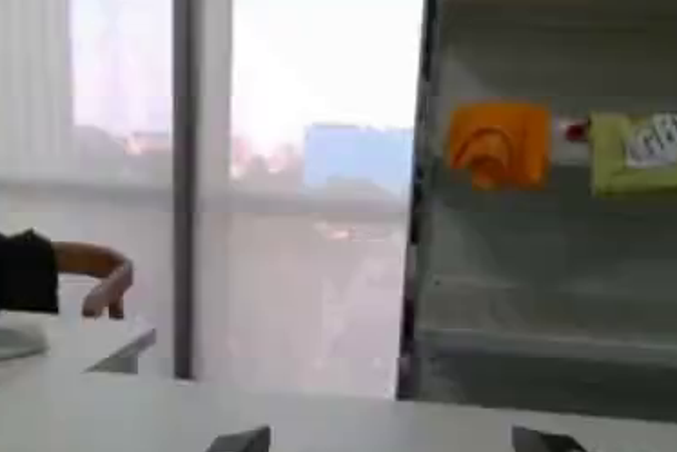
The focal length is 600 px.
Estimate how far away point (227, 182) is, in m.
1.797
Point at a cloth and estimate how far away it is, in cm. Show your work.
Location: (498, 133)
Edge pixels: (447, 145), (549, 145)
Apparent size = 549 − 447 = 102 px
True size ≈ 18.3 cm
Depth = focal length × true size / apparent size = 600 × 18.3 / 102 = 107.6 cm
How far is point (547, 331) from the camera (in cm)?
118.3
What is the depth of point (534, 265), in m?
1.504
